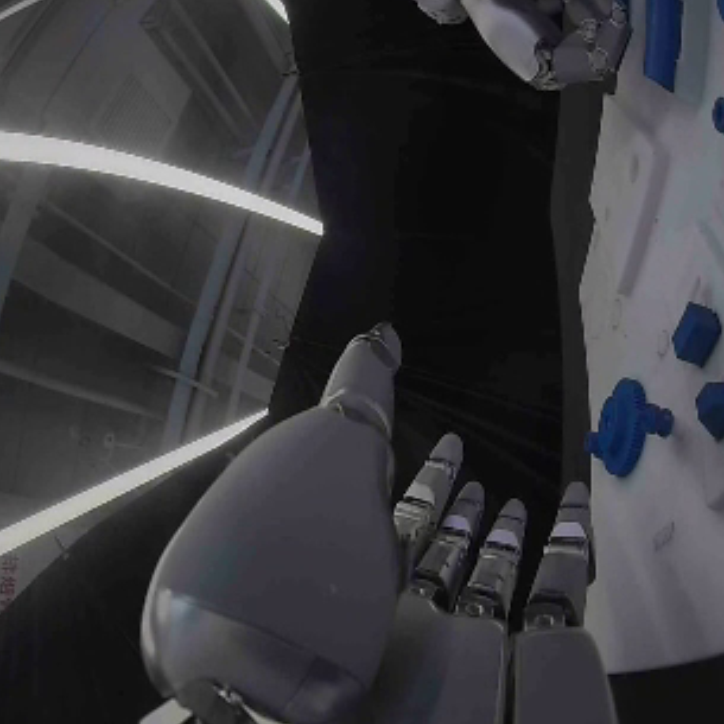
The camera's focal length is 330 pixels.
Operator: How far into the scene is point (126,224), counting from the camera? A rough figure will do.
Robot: 1932 millimeters.
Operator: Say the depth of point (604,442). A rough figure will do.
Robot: 194 millimeters.
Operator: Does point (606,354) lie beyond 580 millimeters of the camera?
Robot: No.
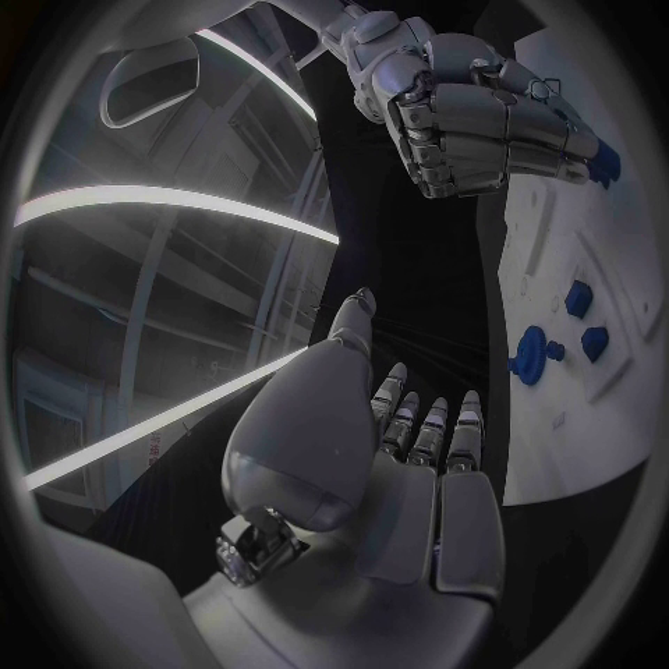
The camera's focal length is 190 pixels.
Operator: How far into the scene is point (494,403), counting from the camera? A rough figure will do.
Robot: 261 millimeters.
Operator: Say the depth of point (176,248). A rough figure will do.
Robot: 1638 millimeters.
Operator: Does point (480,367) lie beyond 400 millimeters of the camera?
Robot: Yes.
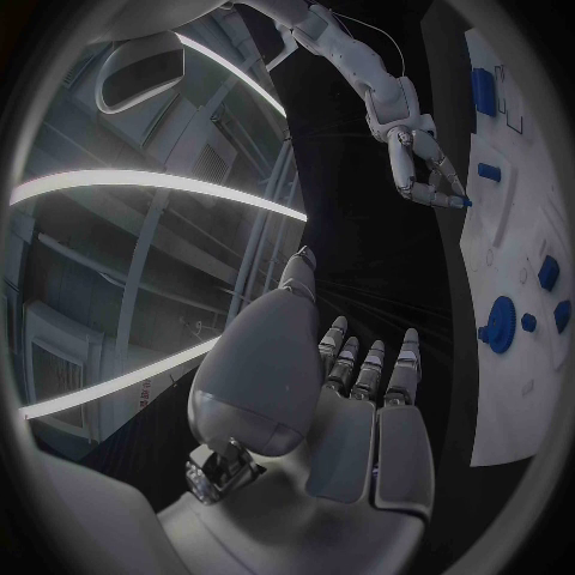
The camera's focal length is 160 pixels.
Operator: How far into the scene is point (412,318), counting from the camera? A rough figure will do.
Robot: 797 millimeters.
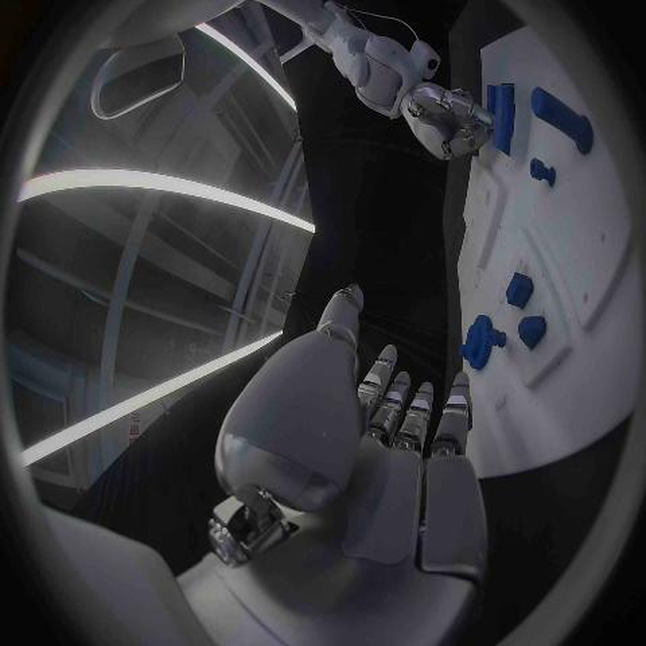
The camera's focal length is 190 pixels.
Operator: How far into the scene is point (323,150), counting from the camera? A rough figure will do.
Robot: 1332 millimeters.
